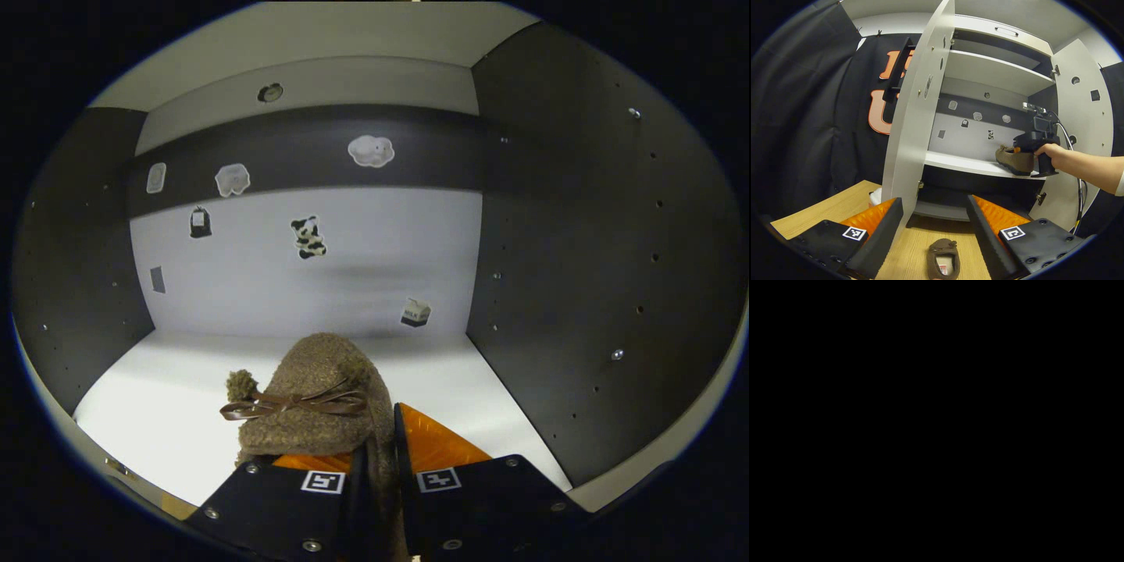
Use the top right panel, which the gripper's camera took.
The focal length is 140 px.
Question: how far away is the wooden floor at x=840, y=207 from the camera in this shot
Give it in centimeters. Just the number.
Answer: 45.4

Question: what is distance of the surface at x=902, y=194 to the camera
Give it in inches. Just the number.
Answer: 8.7

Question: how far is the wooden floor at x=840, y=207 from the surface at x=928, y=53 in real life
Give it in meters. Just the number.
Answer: 0.729

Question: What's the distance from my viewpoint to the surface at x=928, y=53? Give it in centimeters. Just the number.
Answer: 18.5

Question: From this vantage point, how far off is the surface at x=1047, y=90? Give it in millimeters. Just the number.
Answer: 463

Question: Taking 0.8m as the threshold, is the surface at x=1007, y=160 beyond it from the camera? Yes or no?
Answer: No

